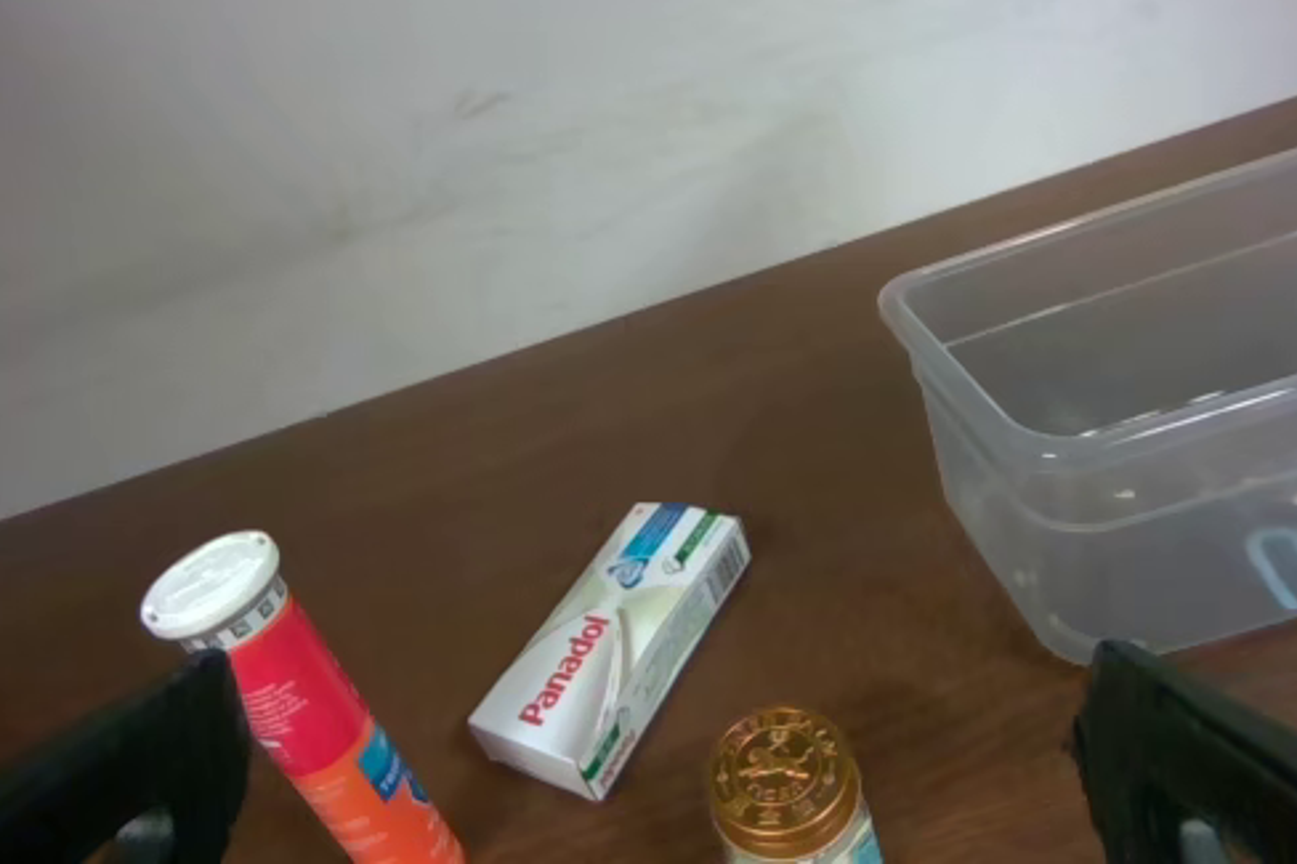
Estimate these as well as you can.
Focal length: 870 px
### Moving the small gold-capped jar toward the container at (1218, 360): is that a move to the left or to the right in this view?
right

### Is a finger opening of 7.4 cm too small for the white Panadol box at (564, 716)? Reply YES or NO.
NO.

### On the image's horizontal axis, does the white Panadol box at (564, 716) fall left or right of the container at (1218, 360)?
left

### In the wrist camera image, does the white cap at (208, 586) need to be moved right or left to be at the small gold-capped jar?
right

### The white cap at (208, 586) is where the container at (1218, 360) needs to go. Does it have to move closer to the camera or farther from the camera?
closer

